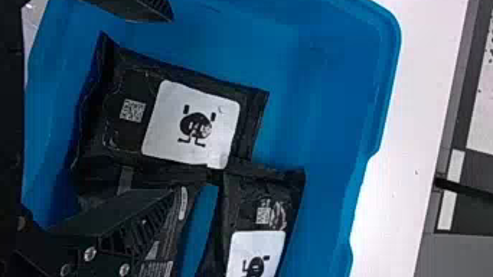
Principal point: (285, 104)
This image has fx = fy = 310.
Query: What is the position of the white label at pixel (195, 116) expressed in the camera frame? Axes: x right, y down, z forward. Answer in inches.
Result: (-2.8, 0.4, 9.7)
